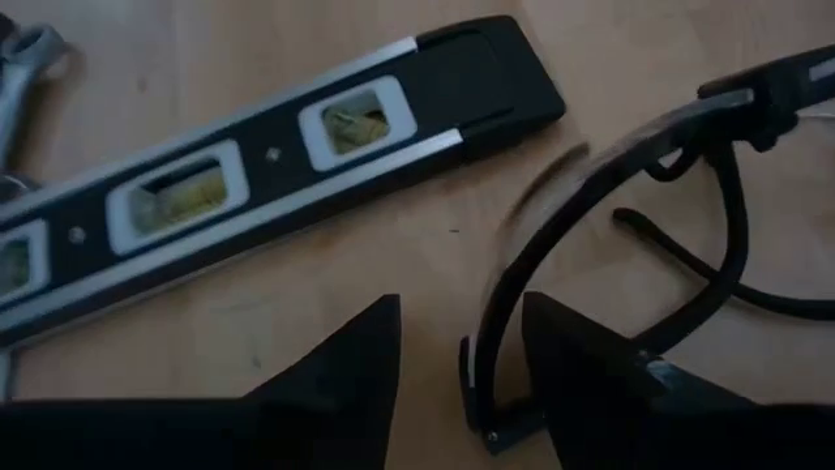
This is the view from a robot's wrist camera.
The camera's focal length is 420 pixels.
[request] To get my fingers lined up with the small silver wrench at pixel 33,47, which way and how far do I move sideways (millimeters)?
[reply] 172 millimeters to the left
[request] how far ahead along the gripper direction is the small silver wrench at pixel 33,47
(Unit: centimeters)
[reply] Approx. 9.5 centimeters
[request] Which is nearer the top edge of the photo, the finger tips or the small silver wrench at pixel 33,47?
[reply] The small silver wrench at pixel 33,47
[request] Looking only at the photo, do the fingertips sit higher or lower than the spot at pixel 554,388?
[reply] Higher
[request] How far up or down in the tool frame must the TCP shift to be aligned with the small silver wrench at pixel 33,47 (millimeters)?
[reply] 71 millimeters up
